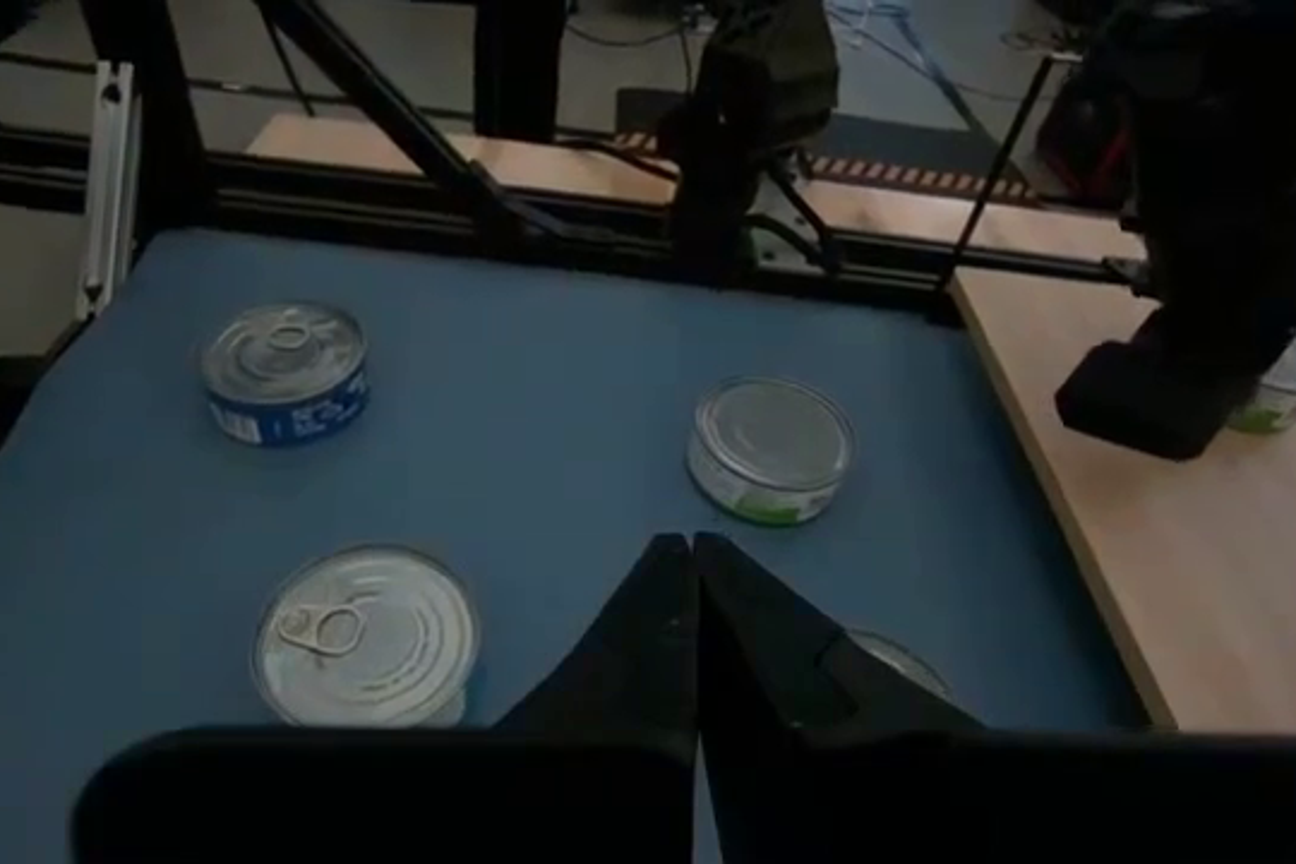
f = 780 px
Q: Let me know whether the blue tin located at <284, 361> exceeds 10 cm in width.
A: no
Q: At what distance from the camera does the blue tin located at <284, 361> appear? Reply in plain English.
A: The blue tin located at <284, 361> sits 40.2 cm from the camera.
